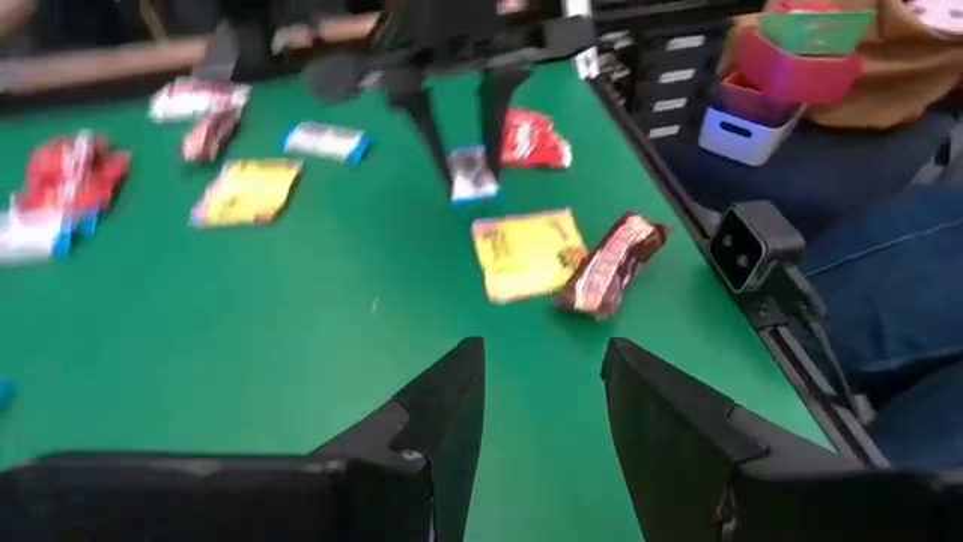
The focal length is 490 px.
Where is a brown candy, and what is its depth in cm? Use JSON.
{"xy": [593, 291], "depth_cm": 30.4}
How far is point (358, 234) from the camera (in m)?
0.39
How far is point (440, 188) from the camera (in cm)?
42.1
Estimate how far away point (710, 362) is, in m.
0.29
